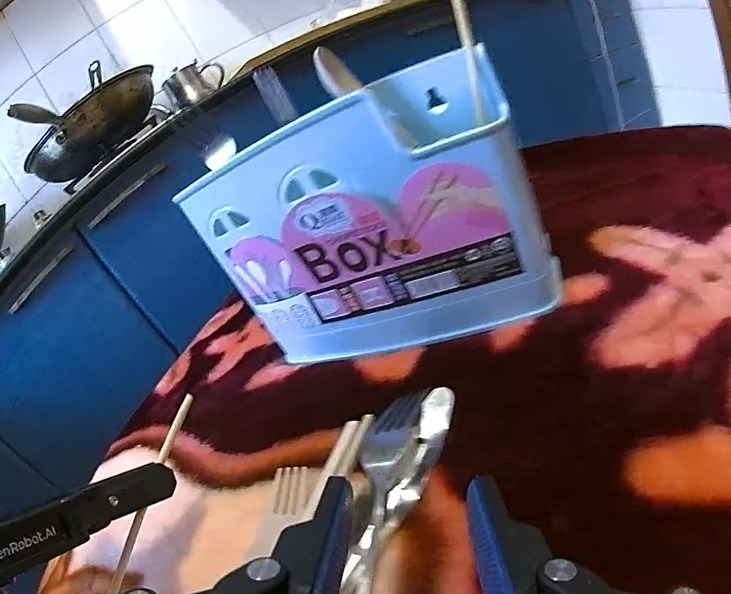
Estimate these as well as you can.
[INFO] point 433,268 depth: 22 centimetres.
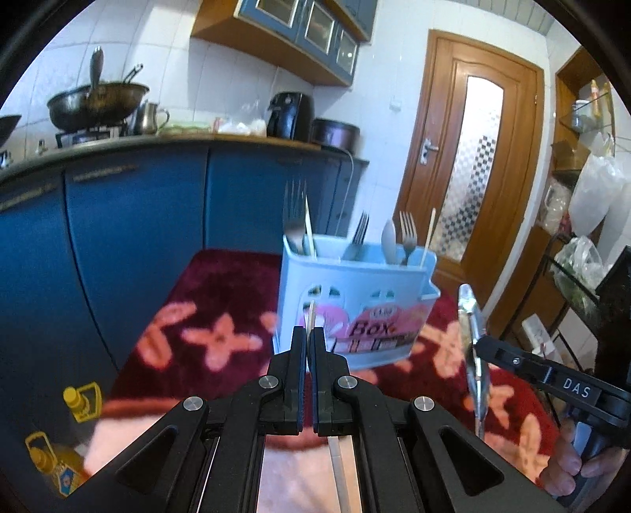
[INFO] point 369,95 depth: 134 centimetres.
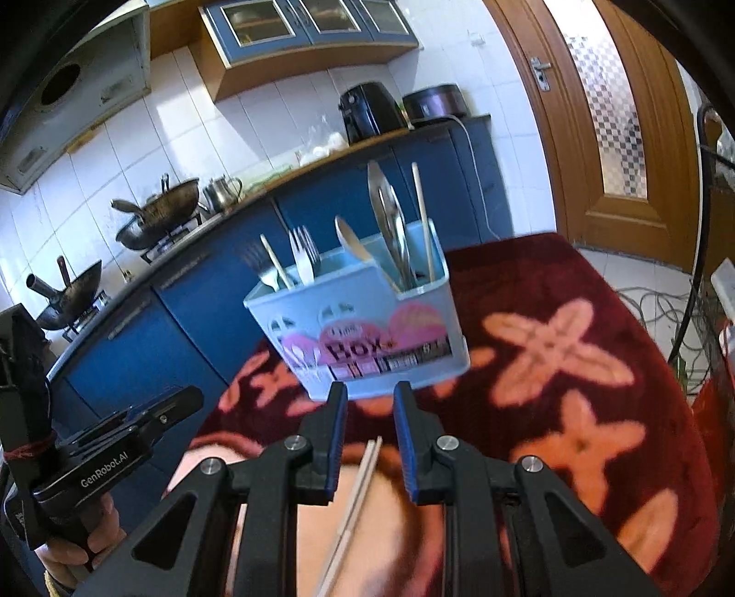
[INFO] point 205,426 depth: 34 centimetres.
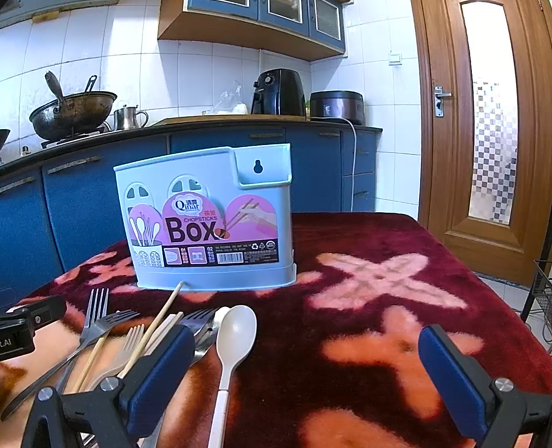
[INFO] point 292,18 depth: 115 centimetres.
